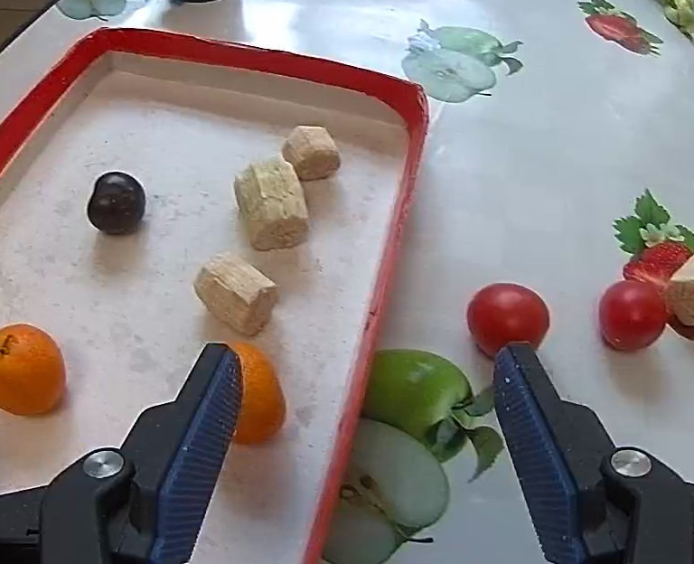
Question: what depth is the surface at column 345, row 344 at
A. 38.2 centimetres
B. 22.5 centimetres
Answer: B

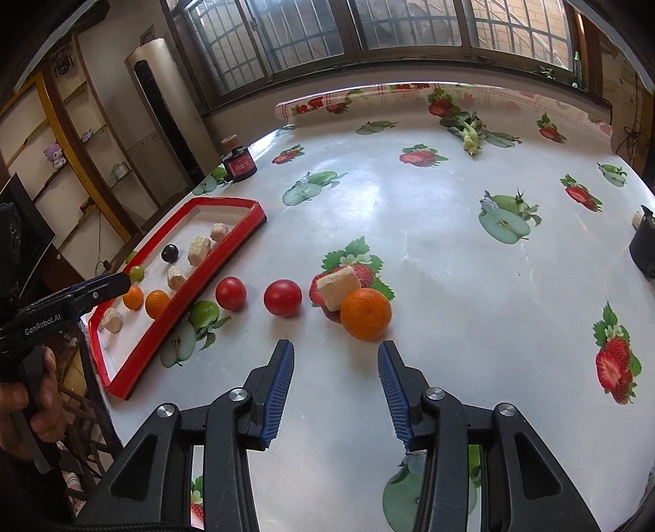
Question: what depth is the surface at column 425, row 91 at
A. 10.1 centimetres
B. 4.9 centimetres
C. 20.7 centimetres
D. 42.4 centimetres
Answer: D

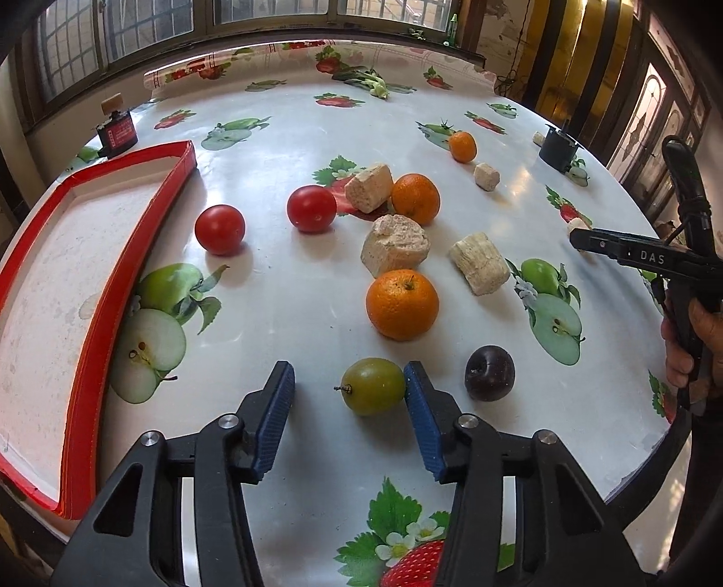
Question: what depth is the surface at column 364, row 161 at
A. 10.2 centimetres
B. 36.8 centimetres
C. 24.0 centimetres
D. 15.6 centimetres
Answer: C

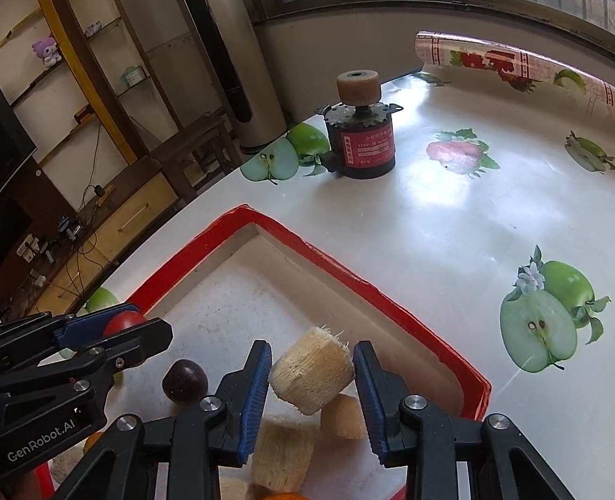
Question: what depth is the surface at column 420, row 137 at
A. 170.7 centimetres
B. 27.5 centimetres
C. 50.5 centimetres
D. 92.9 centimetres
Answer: B

